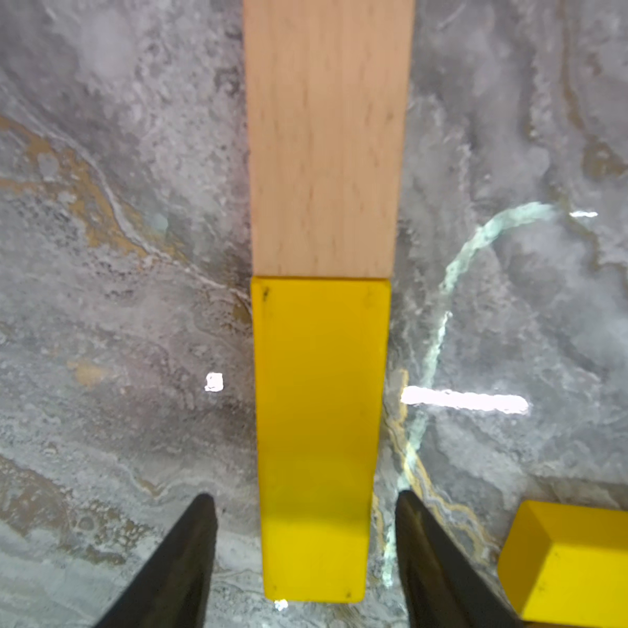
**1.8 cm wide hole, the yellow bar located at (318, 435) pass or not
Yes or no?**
no

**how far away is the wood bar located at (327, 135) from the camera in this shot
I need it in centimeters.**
6.5 cm

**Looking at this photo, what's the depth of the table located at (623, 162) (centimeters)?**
7.9 cm

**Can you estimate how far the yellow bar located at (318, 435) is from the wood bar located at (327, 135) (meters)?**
0.062 m

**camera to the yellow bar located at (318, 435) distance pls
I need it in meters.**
0.085 m

